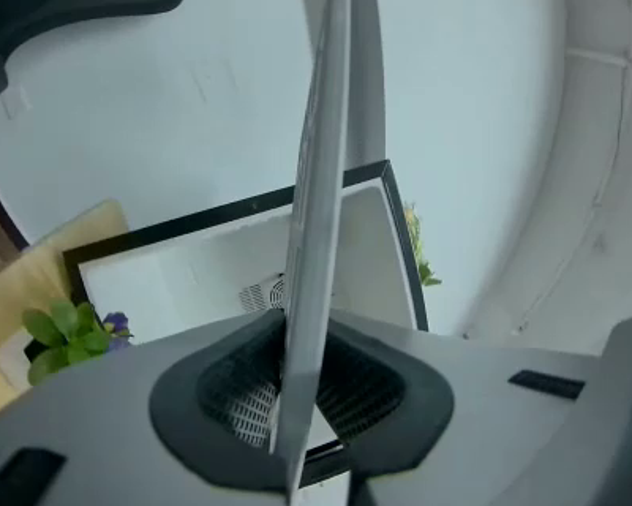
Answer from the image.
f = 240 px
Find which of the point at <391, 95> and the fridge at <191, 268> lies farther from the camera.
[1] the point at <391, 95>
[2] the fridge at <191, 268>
[1] the point at <391, 95>

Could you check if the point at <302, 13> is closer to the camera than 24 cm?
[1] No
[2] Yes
[1] No

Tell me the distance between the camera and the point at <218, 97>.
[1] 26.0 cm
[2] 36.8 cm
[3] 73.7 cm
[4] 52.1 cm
[4] 52.1 cm

